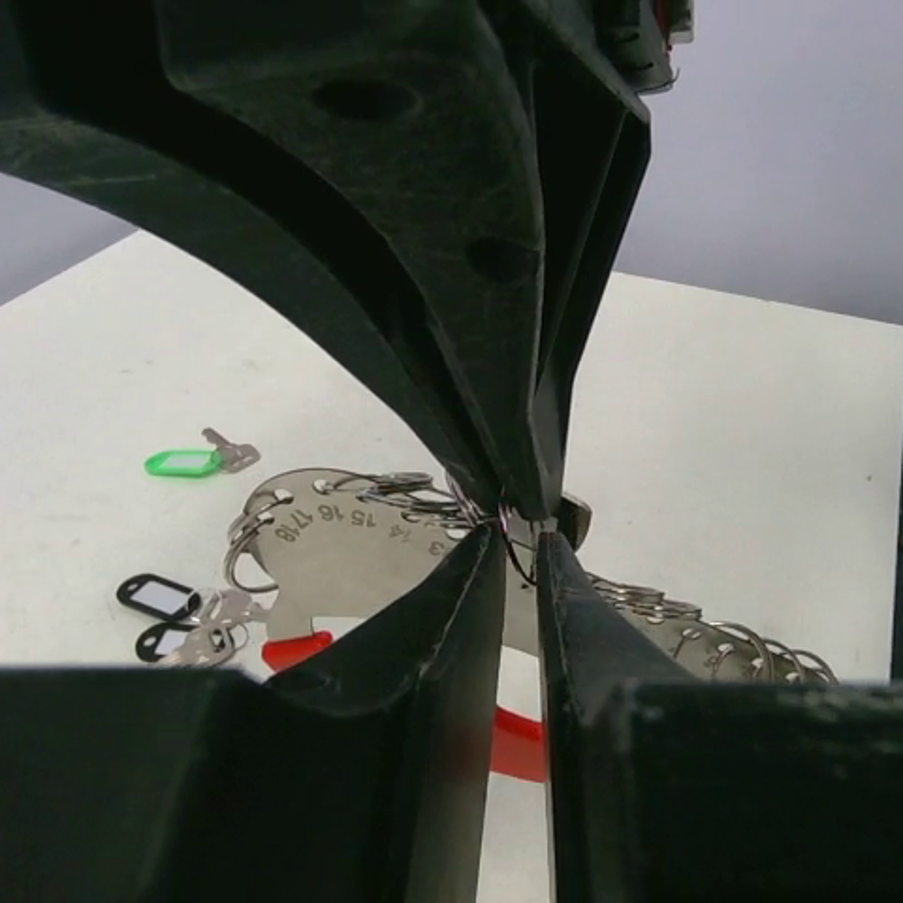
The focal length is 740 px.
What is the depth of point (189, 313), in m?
0.598
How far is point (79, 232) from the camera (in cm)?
67.7
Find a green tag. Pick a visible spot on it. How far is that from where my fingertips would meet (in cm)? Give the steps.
Where the fingertips would meet: pixel (518, 545), depth ≈ 14.9 cm
Green tag: pixel (181, 461), depth ≈ 45.9 cm
Forward = object depth - fingertip depth = 45.9 - 14.9 = 31.0 cm
Right of the fingertips ≈ -22.1 cm
Down from the fingertips ≈ -1.6 cm
Distance = √(forward² + right² + down²) = √(31.0² + (-22.1)² + (-1.6)²) = 38.1 cm
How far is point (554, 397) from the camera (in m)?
0.138
